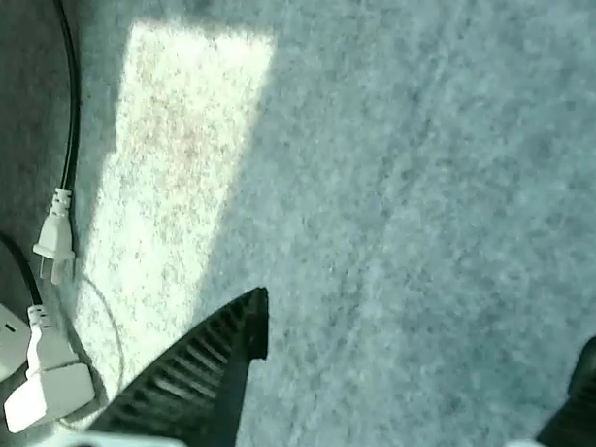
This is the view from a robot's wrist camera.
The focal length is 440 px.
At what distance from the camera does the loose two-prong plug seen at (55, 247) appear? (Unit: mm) around 248 millimeters
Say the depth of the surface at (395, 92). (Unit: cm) around 15.4 centimeters
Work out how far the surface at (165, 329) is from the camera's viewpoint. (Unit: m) around 0.219 meters
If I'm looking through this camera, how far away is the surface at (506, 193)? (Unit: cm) around 13.6 centimeters
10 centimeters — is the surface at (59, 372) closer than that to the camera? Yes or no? no
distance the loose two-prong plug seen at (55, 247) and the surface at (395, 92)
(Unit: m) around 0.203 meters
